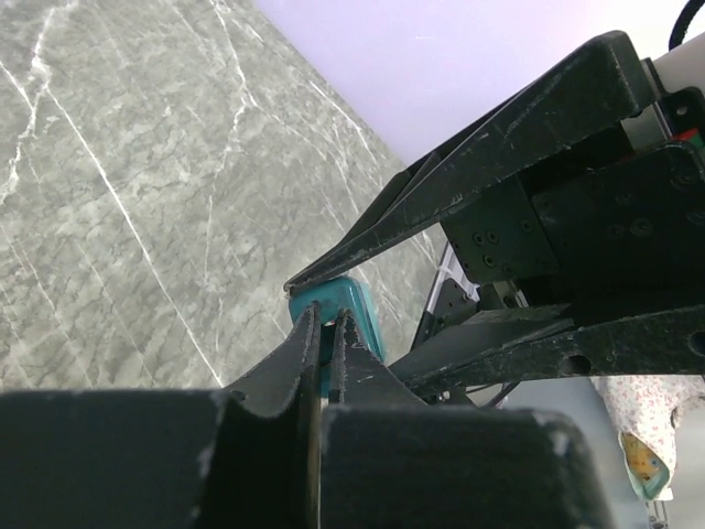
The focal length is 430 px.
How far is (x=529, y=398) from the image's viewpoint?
1.936 ft

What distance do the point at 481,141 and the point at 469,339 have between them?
0.07 metres

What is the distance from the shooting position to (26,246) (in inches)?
11.22

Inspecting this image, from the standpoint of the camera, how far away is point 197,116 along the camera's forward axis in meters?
0.44

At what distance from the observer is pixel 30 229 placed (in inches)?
11.46

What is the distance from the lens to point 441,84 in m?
0.63

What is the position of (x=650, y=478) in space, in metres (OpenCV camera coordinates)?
(0.452, 0.319, 0.644)

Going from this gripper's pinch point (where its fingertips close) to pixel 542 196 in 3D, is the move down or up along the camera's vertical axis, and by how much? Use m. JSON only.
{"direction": "up", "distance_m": 0.041}

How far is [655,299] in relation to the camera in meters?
0.12

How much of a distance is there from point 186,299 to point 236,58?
34.5 cm

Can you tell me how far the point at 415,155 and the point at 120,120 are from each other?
17.82 inches

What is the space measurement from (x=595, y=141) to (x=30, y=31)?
1.477 feet

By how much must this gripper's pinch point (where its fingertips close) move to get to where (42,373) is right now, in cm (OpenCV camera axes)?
(-18.1, 4.6, 10.9)

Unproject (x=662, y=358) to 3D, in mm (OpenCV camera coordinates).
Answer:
(86, 25, 118)

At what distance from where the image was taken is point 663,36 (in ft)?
1.67

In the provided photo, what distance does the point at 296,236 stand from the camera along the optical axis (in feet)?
1.49

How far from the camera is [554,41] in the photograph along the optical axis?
55.0cm

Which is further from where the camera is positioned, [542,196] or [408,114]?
[408,114]

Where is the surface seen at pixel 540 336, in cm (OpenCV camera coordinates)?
(5.9, 2.2, 13.4)

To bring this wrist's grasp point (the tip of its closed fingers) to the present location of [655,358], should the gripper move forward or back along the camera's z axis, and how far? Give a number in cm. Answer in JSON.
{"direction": "back", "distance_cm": 3.0}

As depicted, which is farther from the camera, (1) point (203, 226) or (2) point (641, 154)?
(1) point (203, 226)

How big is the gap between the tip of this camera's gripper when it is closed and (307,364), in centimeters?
5.6

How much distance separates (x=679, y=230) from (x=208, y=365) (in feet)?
0.99

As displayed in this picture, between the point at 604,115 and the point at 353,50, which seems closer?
the point at 604,115

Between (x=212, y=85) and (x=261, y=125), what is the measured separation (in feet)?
0.22

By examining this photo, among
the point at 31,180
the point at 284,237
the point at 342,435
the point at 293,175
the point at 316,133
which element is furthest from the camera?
the point at 316,133

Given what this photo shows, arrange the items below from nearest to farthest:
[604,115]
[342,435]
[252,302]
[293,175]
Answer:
[342,435] < [604,115] < [252,302] < [293,175]
